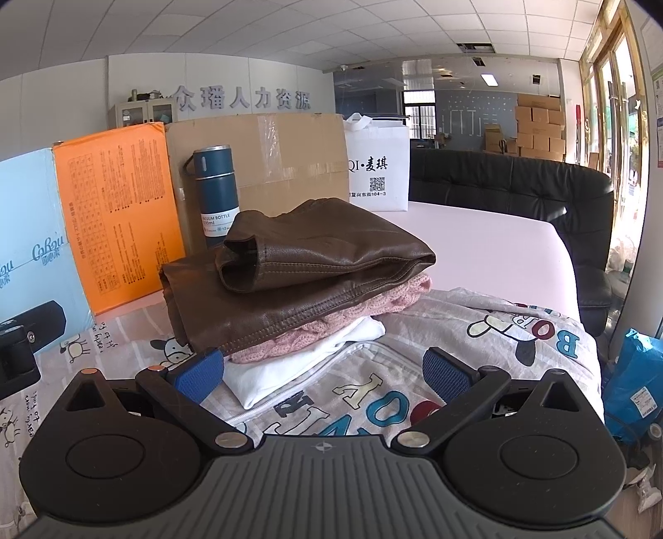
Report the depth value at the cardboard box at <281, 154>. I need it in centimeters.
~59.5 cm
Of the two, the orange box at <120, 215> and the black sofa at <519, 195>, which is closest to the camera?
The orange box
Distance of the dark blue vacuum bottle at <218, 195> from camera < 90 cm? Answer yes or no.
Yes
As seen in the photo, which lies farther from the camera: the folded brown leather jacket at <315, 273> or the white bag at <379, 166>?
The white bag
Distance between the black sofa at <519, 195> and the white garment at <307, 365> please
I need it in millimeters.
~1629 mm
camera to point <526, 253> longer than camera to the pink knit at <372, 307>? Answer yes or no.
Yes
